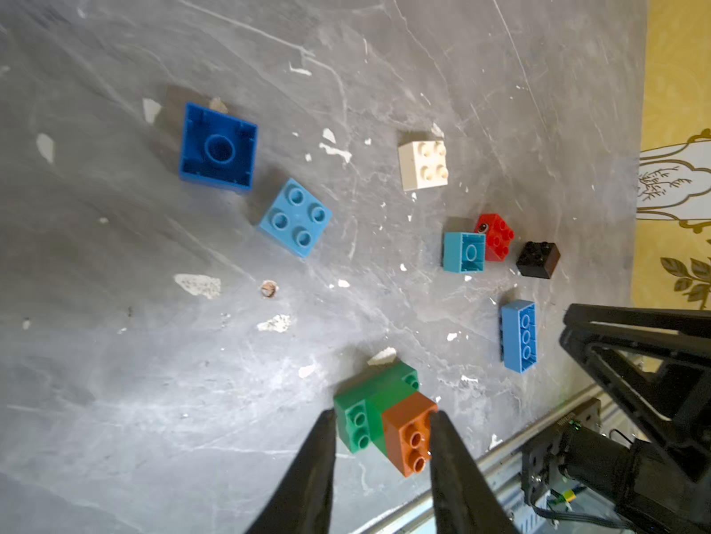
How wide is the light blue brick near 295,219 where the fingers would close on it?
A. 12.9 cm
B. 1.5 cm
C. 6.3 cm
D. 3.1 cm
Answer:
D
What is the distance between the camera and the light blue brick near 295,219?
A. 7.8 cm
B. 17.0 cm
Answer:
B
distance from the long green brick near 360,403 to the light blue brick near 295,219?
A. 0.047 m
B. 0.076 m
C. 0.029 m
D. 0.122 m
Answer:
D
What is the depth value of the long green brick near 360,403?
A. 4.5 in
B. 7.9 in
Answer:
B
